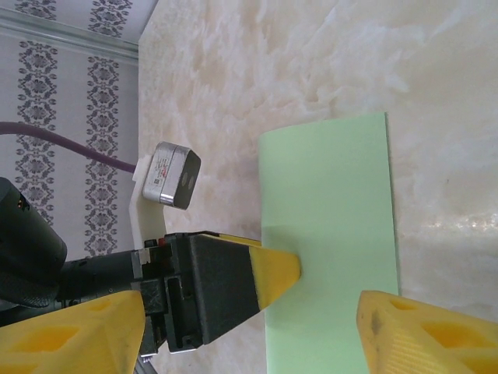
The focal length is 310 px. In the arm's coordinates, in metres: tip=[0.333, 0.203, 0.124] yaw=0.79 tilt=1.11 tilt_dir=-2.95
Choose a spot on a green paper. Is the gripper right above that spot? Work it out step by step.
Green paper: pixel (325, 175)
Where the gripper would land: (442, 269)
Error right in the picture ≈ -0.076 m
Error up in the picture ≈ 0.056 m
Picture right, in the arm's axes = (cos(yaw), sin(yaw)) = (cos(0.79), sin(0.79)) = (0.704, 0.710)
Picture up, in the arm's axes = (-sin(yaw), cos(yaw)) = (-0.710, 0.704)
Move = error right * picture right + error up * picture up = -0.076 * (0.704, 0.710) + 0.056 * (-0.710, 0.704) = (-0.093, -0.015) m
New position = tip + move = (0.333, 0.203) + (-0.093, -0.015) = (0.240, 0.188) m
Distance to move = sqrt((-0.093)^2 + (-0.015)^2) = 0.094 m
Lined up (within 0.02 m)? 0.094 >= 0.02, so no
